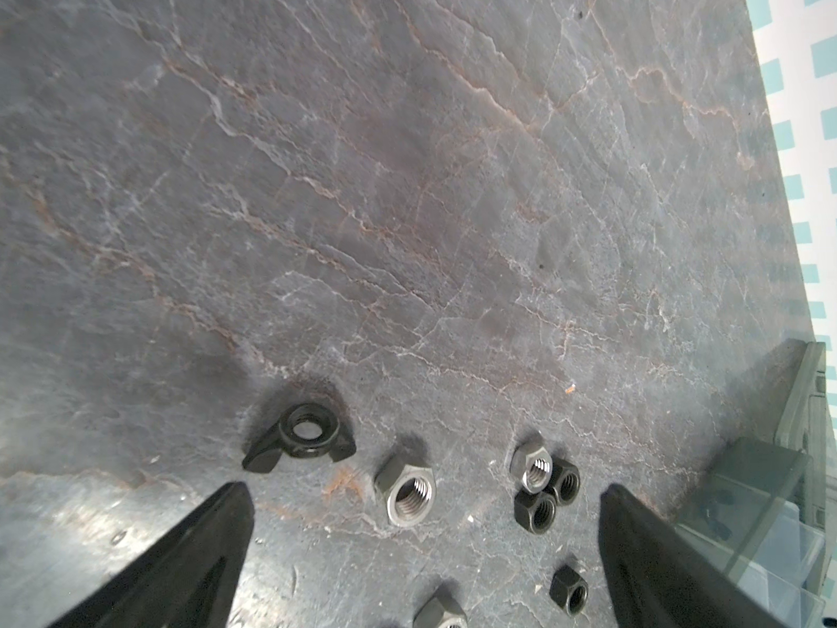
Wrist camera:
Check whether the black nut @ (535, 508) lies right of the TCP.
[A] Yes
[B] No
A
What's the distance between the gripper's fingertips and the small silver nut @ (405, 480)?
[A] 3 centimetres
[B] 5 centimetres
B
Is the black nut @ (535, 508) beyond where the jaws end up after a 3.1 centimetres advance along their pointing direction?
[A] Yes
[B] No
A
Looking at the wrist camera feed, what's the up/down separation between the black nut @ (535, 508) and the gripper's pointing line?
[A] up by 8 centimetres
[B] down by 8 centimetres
B
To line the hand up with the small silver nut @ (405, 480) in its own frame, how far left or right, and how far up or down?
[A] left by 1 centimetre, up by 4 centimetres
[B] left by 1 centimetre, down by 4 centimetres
B
